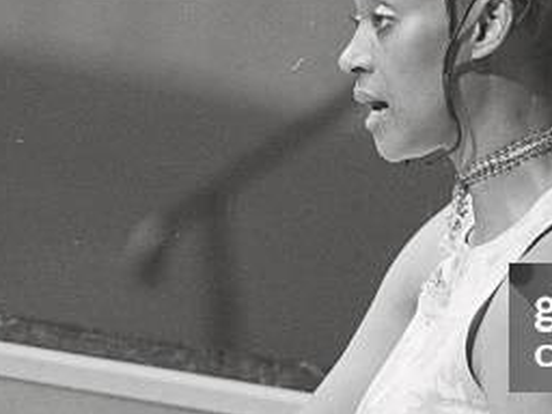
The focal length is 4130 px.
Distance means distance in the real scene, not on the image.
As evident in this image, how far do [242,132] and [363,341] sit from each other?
18.5 inches

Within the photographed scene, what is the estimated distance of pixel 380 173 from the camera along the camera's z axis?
6.38m

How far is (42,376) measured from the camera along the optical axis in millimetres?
6460

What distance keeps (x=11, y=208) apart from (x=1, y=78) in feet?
0.67

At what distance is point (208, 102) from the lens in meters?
6.52

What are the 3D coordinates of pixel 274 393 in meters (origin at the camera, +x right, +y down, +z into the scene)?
(0.00, 0.29, 6.45)

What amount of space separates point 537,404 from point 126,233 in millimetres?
1148

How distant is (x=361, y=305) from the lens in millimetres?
6391

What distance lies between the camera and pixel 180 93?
651 centimetres

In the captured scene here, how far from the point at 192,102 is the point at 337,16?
307mm

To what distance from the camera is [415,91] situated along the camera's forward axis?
243 inches

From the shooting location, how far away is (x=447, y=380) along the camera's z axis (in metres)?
5.54

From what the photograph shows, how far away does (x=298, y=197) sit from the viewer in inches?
258

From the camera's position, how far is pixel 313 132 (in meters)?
6.48

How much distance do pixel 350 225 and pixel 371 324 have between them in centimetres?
24

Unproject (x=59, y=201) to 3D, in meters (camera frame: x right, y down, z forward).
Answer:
(-0.34, -0.01, 6.55)

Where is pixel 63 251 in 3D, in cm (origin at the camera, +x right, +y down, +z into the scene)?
(-34, 7, 656)

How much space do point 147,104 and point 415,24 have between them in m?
0.60
